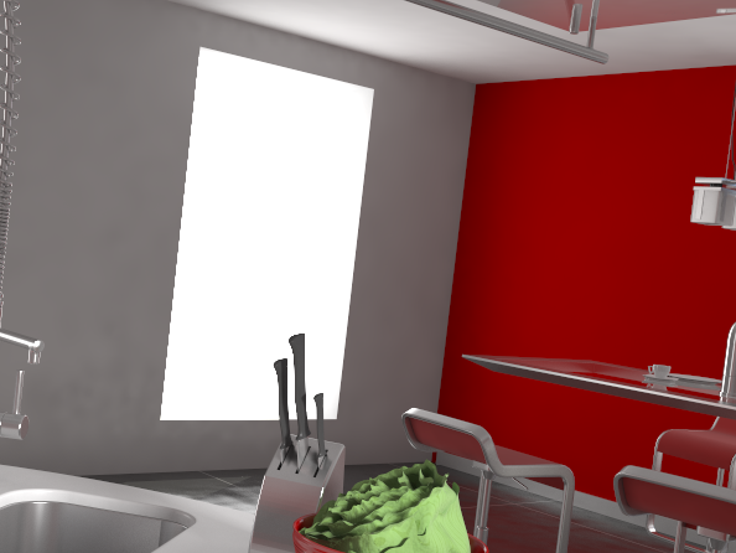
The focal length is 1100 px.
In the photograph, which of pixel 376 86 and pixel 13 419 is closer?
pixel 13 419

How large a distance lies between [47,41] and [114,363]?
1.73 meters

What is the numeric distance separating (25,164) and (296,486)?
443 cm

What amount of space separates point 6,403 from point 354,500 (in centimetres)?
462

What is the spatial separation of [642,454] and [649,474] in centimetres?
359

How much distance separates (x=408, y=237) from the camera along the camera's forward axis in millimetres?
7264

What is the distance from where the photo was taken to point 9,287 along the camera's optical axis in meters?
5.48

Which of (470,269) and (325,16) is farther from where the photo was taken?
(470,269)

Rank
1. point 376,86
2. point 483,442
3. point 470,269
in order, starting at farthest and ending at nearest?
point 470,269 → point 376,86 → point 483,442

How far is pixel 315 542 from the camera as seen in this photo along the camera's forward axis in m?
1.25

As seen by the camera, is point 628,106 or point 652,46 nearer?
point 652,46

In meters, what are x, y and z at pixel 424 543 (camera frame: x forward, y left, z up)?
(1.20, -0.06, -0.29)

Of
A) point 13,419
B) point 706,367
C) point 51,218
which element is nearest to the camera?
point 13,419

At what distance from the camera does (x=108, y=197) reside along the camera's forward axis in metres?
5.80

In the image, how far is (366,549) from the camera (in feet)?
3.90

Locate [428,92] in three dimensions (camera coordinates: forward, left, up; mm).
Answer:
(7270, -389, 1204)

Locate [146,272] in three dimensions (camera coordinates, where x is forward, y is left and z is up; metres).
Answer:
(5.99, 1.22, 0.02)

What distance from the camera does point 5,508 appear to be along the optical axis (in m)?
1.72

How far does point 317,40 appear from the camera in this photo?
21.7 ft

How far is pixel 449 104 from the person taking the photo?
7409 mm

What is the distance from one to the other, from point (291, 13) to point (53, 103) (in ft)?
4.46

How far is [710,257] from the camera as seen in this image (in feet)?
20.1

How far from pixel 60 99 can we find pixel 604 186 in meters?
3.21
